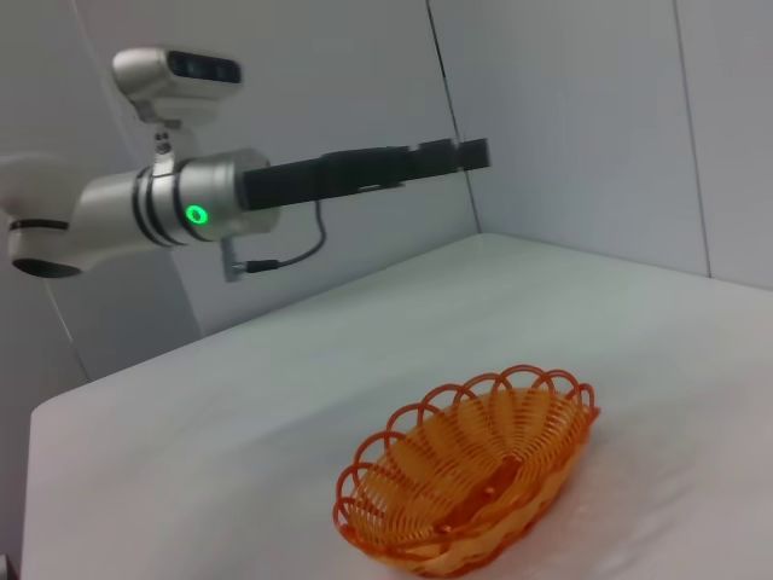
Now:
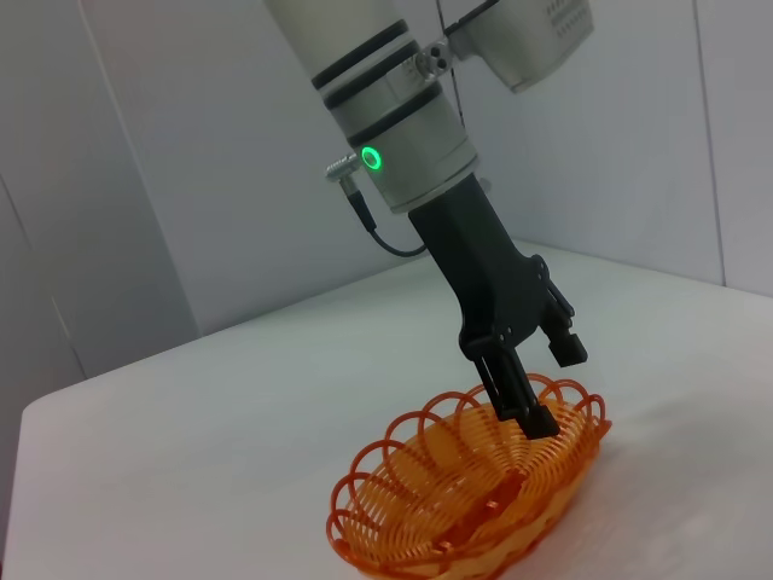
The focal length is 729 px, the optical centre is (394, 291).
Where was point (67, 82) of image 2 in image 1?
[64, 91]
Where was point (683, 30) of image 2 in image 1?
[664, 31]
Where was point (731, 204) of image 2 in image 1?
[714, 198]
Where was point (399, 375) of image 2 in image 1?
[398, 370]
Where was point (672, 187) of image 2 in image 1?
[657, 183]
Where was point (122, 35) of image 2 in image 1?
[120, 45]
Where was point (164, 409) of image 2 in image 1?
[170, 408]
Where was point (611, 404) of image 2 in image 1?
[598, 391]
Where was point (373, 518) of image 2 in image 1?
[377, 506]
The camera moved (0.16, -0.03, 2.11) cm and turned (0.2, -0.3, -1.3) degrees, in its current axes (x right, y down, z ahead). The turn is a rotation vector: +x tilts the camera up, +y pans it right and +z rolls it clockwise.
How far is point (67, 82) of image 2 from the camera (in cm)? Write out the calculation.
Same point in image 1: (64, 91)
Lens distortion: small
Without the rotation = (64, 91) rotated by (-0.2, 0.3, 1.3) degrees = (73, 87)
Disparity in x = 73 − 67 = 6 px, too small to triangulate
Estimated depth ≈ 101.9 cm
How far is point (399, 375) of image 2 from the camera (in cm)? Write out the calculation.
Same point in image 1: (398, 370)
Lens distortion: small
Without the rotation = (398, 370) rotated by (-0.2, 0.3, 1.3) degrees = (400, 373)
Disparity in y = 373 − 375 = -2 px, too small to triangulate
Estimated depth ≈ 65.0 cm
